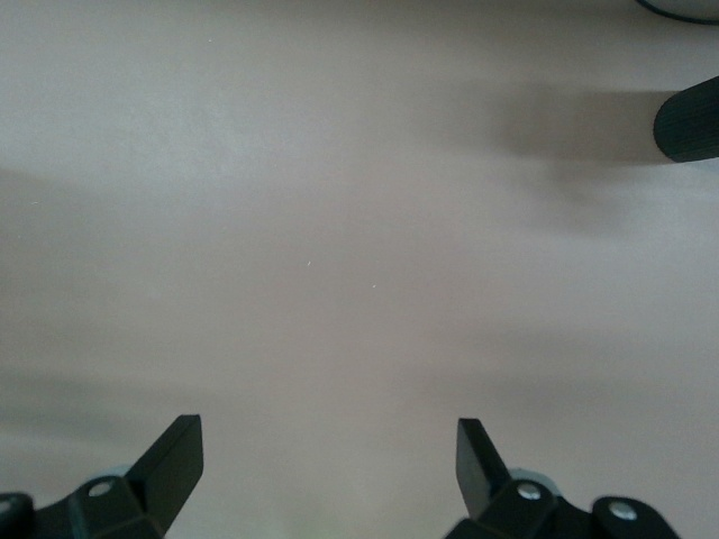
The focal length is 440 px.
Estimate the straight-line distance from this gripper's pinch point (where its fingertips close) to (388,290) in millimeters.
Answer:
468

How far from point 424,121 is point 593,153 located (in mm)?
238

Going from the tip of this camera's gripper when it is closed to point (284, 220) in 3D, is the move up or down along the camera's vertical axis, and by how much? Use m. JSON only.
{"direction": "up", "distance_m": 0.132}

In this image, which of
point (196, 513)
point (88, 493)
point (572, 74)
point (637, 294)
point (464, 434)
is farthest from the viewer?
point (196, 513)

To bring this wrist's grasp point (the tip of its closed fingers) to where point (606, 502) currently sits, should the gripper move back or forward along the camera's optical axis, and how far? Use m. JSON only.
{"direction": "back", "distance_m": 0.066}

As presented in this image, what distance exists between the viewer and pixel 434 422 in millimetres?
655

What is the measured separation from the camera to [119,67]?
0.595 m

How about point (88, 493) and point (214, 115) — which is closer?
point (88, 493)

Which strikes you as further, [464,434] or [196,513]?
[196,513]

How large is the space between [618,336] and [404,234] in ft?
1.136

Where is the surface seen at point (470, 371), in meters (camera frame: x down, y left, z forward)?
(0.148, -0.159, 0.642)

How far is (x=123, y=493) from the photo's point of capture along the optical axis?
0.112 m

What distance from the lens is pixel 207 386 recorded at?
657 mm

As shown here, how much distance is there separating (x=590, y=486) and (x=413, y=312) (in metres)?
0.389

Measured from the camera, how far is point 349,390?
65.1 cm

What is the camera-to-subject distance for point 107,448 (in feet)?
2.217

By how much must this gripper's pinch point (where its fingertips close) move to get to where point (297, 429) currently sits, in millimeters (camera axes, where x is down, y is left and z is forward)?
(182, 89, 499)

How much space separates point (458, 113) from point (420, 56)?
3.62 inches

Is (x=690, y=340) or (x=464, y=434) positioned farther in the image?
(x=690, y=340)

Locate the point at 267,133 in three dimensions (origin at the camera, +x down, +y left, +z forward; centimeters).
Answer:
(-19.2, 13.1, 60.2)

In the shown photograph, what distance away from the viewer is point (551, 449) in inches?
25.81

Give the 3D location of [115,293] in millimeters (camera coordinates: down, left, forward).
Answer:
(33, 366, 640)

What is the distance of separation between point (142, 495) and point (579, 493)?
732mm

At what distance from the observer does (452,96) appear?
1.931 ft

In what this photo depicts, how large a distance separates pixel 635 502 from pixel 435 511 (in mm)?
664

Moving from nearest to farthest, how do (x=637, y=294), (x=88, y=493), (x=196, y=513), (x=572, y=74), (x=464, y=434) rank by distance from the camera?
(x=88, y=493) < (x=464, y=434) < (x=572, y=74) < (x=637, y=294) < (x=196, y=513)

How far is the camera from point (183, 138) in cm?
60.6
